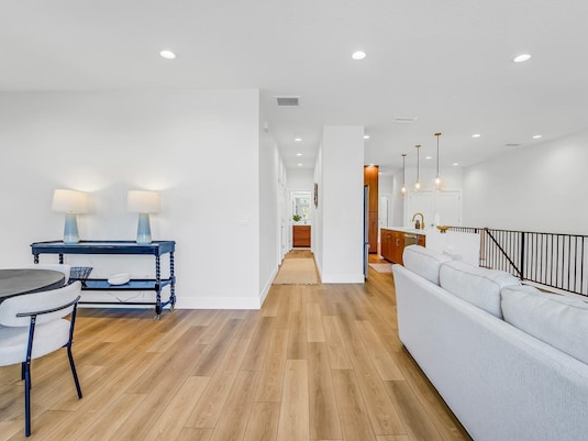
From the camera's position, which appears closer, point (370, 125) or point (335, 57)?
point (335, 57)

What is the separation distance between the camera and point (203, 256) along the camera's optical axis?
371 cm

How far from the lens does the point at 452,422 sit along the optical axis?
5.24 feet

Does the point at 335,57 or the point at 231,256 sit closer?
the point at 335,57

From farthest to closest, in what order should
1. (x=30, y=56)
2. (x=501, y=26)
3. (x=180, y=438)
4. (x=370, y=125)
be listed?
(x=370, y=125) → (x=30, y=56) → (x=501, y=26) → (x=180, y=438)

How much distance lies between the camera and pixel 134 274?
374 centimetres

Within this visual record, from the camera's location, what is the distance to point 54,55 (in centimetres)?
291

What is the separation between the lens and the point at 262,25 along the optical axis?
93.7 inches

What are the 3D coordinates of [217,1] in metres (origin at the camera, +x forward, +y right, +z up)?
(2.13, -0.57, 1.63)

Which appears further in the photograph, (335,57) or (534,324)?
(335,57)

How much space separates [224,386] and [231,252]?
1865 mm

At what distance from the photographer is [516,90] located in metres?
3.46

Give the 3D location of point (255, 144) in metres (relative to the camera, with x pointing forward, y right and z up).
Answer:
(3.64, -0.49, 0.97)

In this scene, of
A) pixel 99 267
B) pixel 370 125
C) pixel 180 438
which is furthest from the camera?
pixel 370 125

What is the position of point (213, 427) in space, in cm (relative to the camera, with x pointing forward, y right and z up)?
(164, -46, -120)

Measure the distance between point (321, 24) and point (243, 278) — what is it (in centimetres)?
287

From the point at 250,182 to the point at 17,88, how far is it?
3164 millimetres

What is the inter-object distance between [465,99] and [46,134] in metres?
5.58

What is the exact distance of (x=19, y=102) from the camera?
3800 mm

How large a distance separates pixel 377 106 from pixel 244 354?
3.63 metres

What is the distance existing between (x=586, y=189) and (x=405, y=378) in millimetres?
5818

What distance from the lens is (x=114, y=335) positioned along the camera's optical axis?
9.57 ft

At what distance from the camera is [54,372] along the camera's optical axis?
2.24 metres
